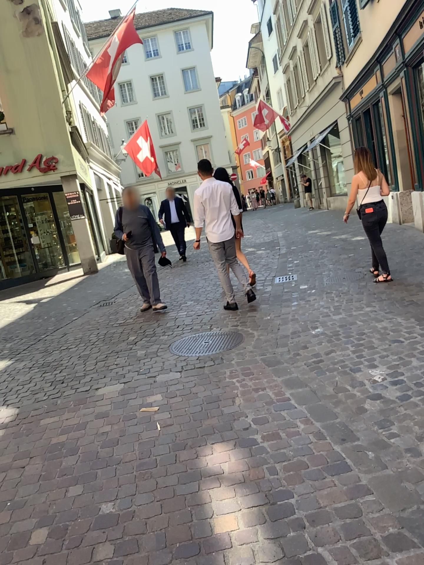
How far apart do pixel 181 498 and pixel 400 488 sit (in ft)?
3.17

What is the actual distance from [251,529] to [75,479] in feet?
3.47

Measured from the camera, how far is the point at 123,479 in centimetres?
241

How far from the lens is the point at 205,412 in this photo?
3012 mm

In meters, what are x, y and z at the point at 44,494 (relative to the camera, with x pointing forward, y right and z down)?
(2.39, -0.85, 1.08)

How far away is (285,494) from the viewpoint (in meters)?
2.10

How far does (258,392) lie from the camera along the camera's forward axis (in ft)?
10.5

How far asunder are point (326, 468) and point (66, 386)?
2.42 meters

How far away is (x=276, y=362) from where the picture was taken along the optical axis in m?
3.74

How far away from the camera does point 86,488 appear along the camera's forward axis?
239cm

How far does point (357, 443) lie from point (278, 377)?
1.06 metres

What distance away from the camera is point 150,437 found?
2.81 metres

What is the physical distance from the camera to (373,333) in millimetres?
3902

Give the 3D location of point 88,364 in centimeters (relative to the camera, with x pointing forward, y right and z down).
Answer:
(438, -115, 77)

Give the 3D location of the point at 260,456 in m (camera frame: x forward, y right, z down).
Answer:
(2.42, 0.24, 0.90)

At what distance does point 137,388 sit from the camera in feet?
11.8
